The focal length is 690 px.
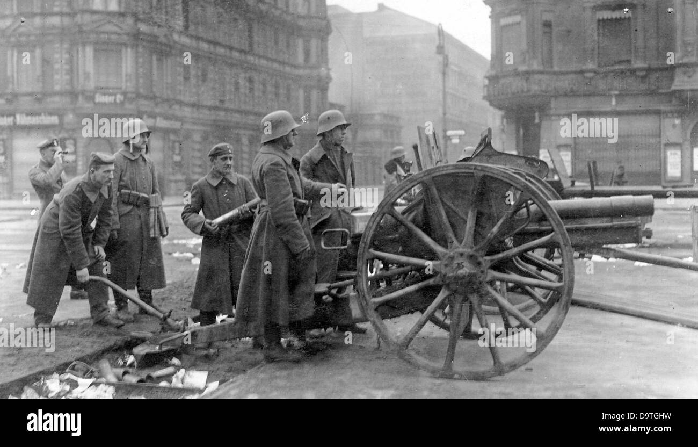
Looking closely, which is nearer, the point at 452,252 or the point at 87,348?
the point at 452,252

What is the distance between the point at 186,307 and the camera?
24.4 feet

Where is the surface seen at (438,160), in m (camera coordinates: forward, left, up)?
(5.52, -0.72, 0.50)

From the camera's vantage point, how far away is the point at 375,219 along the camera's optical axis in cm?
456

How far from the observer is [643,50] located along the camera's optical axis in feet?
95.1

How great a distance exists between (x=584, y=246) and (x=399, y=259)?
49.7 inches

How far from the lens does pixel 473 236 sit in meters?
4.68

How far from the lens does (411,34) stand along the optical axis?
59.6 m

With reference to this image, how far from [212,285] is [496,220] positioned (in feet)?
9.34

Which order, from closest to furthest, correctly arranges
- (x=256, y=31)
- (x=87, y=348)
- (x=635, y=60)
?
(x=87, y=348), (x=635, y=60), (x=256, y=31)

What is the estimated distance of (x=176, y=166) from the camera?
1345 inches

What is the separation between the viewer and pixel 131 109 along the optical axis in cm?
3172

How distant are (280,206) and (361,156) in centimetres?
4855

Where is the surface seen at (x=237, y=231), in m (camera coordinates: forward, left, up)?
(6.38, 1.04, -0.07)

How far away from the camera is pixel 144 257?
6.80 m

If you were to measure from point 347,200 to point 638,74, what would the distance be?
26679 millimetres

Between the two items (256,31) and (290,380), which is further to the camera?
(256,31)

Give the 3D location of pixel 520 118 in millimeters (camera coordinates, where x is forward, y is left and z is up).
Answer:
(31781, -7921, 4862)

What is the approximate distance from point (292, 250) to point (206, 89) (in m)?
32.7

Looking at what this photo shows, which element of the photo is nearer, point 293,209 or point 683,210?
point 293,209

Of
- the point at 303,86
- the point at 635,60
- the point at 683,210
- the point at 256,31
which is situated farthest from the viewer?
the point at 303,86

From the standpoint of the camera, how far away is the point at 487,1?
31562mm

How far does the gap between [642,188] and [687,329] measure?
107 inches
